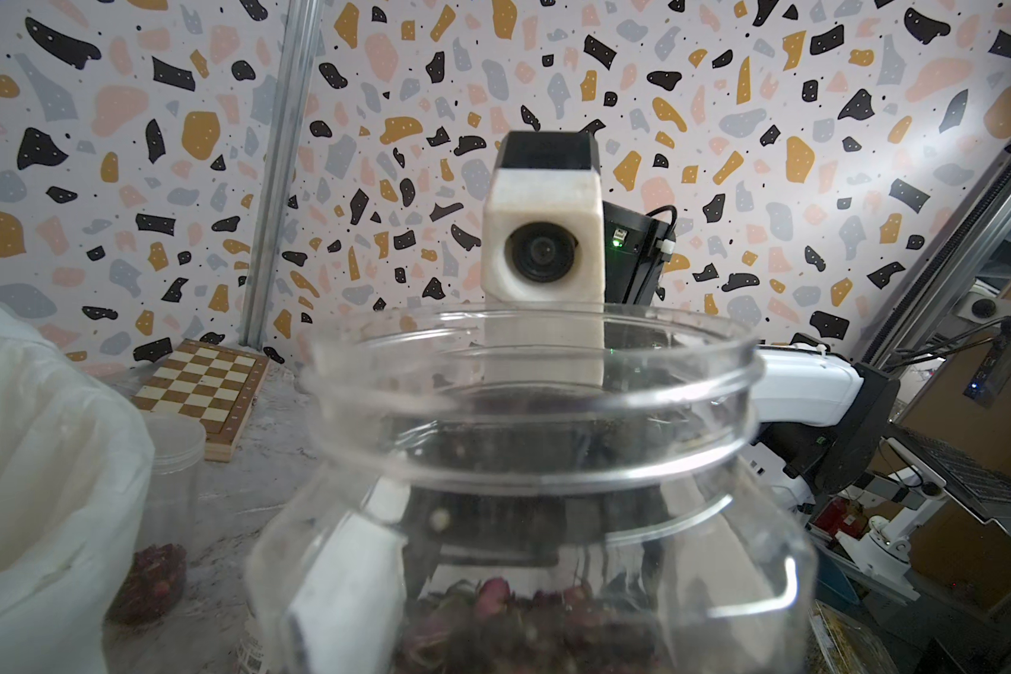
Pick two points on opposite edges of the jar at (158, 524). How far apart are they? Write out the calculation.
True size ≈ 17.5 cm
Opposite edges: (141, 623), (179, 415)
Size in pixels = √((179 - 141)² + (623 - 415)²) = 211 px
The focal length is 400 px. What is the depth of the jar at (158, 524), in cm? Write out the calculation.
Distance from the camera = focal length · true size / size in pixels = 400 · 17.5 / 211 = 33.2 cm
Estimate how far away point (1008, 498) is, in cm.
59.2
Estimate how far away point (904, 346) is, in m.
0.596
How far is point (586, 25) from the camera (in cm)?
60.5
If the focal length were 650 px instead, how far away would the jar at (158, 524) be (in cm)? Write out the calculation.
Distance from the camera = focal length · true size / size in pixels = 650 · 17.5 / 211 = 53.9 cm
